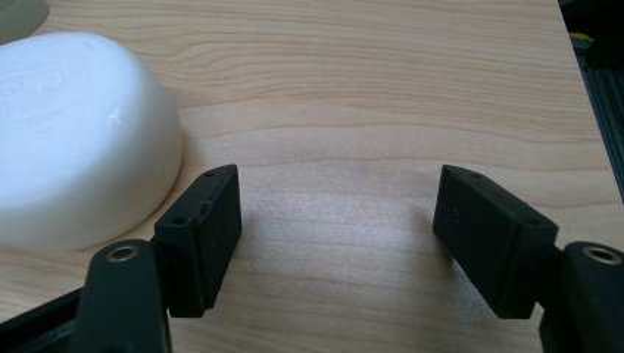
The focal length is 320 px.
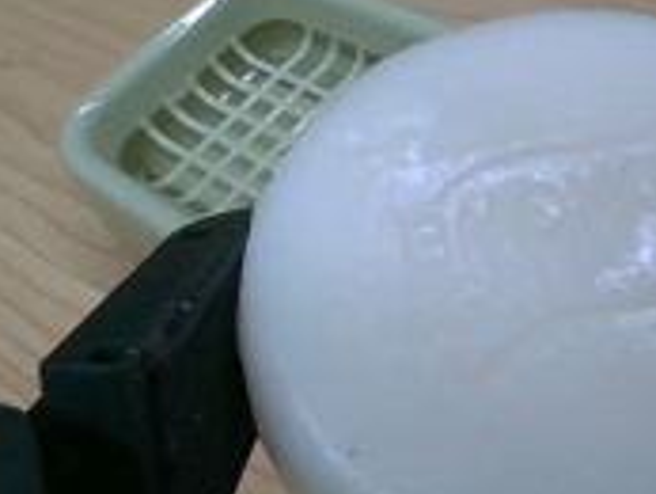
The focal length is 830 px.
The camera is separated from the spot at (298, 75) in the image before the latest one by 13.9 centimeters.
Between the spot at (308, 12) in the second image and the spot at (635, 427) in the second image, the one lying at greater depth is the spot at (308, 12) in the second image.
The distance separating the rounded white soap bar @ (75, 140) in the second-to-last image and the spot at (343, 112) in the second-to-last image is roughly 8.9 centimeters.
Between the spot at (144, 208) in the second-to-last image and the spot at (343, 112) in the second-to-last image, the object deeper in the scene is the spot at (343, 112) in the second-to-last image.
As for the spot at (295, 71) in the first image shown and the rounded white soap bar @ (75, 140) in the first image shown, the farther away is the spot at (295, 71) in the first image shown.
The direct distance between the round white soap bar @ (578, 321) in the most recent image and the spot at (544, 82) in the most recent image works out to 2.6 centimeters.
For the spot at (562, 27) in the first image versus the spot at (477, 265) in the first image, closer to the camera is the spot at (477, 265) in the first image.
